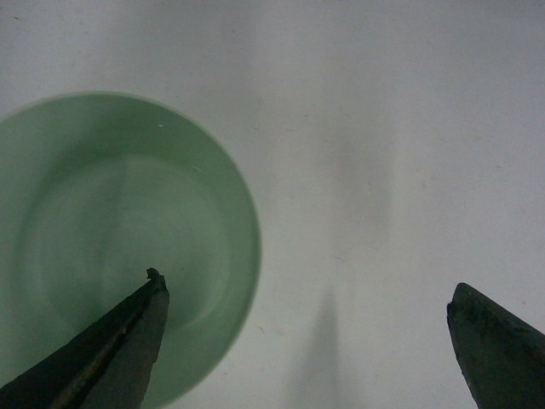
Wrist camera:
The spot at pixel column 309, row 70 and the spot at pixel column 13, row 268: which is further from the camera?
The spot at pixel column 309, row 70 is the more distant one.
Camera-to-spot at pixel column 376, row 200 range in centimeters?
It's roughly 17.4 centimeters from the lens.
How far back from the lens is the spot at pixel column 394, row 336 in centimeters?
Maybe 16.6 centimeters.
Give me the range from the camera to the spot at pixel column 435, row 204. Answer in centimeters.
About 17.8 centimeters.
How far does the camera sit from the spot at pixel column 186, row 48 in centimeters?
Close to 17.2 centimeters.
